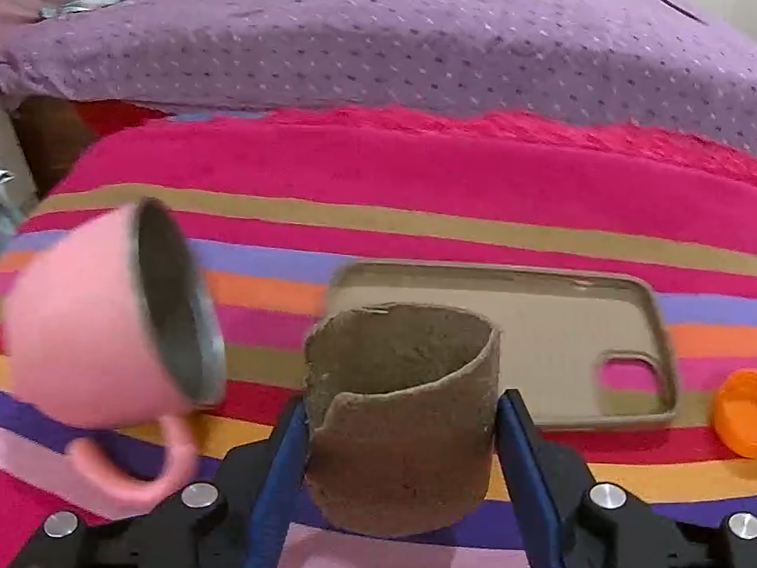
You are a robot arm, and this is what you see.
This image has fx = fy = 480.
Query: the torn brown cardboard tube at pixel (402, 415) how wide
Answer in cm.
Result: Best guess: 4.2 centimeters.
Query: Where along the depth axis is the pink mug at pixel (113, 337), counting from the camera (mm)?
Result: That's 123 millimeters.
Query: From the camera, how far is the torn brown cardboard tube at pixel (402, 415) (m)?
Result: Estimated at 0.095 meters.
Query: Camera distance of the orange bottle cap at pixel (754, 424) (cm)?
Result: Depth: 15.9 centimeters.
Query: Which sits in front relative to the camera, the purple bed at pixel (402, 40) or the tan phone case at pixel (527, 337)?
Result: Should be the tan phone case.
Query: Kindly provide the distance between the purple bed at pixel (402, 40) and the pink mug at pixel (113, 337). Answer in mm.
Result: Straight line: 777 millimeters.
